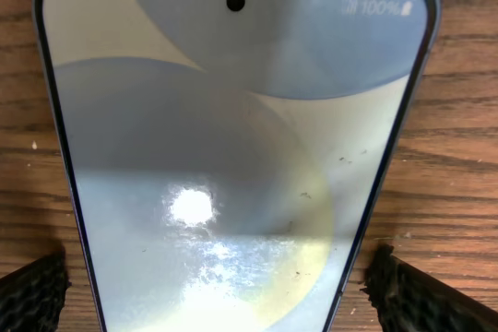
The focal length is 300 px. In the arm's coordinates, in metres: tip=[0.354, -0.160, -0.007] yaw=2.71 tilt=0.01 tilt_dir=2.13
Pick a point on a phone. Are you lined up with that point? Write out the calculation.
Phone: pixel (231, 100)
Where the gripper would land: (206, 272)
Gap right in the image ≈ 0.005 m
Gap up in the image ≈ 0.056 m
Image right, in the arm's axes = (cos(yaw), sin(yaw)) = (cos(2.71), sin(2.71)) = (-0.908, 0.418)
Image up, in the arm's axes = (-sin(yaw), cos(yaw)) = (-0.418, -0.908)
Move = gap right × image right + gap up × image up = 0.005 × (-0.908, 0.418) + 0.056 × (-0.418, -0.908) = (-0.028, -0.049) m
Target = tip + move = (0.354, -0.160) + (-0.028, -0.049) = (0.326, -0.209) m
Distance to move = √((-0.028)² + (-0.049)²) = 0.056 m
Lined up (within 0.02 m)? 0.056 ≥ 0.02, so no
